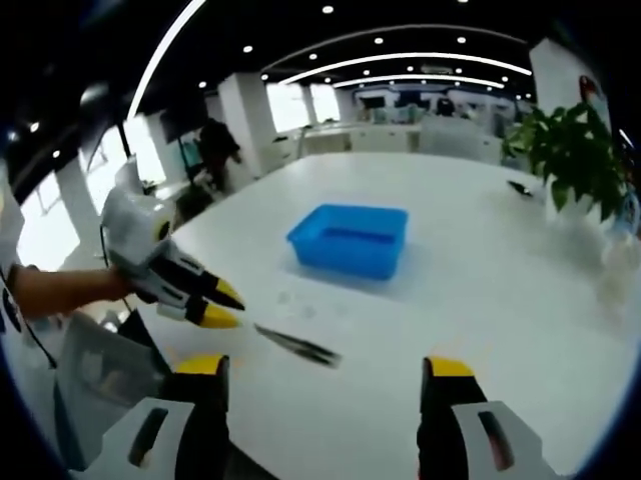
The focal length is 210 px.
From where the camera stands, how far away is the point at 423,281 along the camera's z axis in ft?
0.900

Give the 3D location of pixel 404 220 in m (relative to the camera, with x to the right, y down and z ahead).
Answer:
(0.126, -0.053, 0.313)

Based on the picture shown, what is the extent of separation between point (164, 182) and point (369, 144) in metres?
3.724

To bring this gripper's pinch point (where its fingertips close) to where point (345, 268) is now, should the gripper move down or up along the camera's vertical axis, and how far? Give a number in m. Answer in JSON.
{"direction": "up", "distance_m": 0.040}

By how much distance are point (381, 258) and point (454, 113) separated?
5440 mm

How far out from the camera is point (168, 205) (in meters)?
0.171

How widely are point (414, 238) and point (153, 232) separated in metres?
0.383

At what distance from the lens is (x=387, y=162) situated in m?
0.796

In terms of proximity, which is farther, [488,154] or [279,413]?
[488,154]

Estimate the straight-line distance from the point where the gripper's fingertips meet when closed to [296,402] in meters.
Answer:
0.106

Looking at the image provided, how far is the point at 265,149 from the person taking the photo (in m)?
3.616

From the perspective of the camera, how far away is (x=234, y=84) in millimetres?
2596

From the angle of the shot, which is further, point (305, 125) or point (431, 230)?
point (305, 125)

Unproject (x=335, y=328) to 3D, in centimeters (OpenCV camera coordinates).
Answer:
(1.4, 9.0, 24.5)

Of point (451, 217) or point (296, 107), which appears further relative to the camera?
point (296, 107)

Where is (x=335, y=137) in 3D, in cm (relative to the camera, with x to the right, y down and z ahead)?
(20.6, -208.5, 338.9)

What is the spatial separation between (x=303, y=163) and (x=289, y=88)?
4.869 meters

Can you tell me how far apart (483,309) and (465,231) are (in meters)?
0.189

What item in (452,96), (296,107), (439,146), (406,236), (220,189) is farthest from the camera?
(296,107)

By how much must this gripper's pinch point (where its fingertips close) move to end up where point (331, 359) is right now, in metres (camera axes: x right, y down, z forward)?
(0.004, 0.053, 0.086)

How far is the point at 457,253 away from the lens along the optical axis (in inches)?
11.93

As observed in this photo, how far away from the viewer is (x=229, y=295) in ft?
0.773

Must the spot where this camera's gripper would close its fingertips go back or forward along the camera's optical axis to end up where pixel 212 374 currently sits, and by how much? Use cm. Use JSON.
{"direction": "back", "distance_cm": 4.8}

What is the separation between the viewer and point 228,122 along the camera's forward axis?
3.214 metres

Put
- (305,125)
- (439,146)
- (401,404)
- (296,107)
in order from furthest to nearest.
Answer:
(305,125), (296,107), (439,146), (401,404)

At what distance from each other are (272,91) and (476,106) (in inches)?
186.50

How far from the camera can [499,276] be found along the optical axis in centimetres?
24.2
